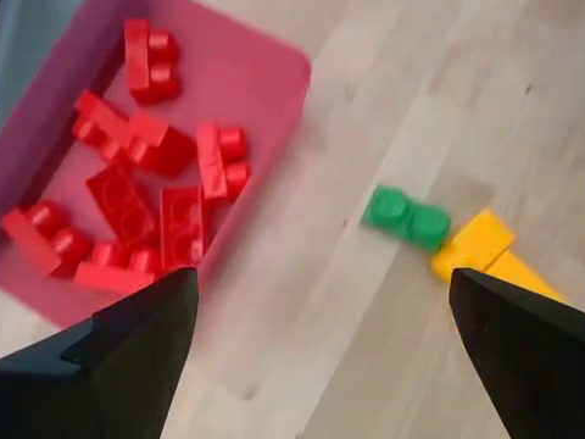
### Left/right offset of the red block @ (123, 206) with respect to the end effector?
14.1 centimetres to the left

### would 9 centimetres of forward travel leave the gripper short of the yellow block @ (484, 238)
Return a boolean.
True

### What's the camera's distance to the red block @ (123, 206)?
About 31.0 centimetres

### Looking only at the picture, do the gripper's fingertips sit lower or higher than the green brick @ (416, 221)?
Lower

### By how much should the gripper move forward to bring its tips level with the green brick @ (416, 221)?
About 17.9 centimetres

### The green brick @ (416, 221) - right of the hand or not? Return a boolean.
True

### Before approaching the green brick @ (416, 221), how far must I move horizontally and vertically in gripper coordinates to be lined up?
8.4 centimetres to the right, 4.3 centimetres down

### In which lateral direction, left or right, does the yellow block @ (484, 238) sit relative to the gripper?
Right

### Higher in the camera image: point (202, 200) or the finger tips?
Point (202, 200)

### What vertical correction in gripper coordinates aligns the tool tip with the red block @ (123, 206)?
3.8 centimetres down

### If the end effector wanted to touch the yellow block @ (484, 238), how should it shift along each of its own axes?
13.6 centimetres to the right, 5.6 centimetres down, 17.7 centimetres forward

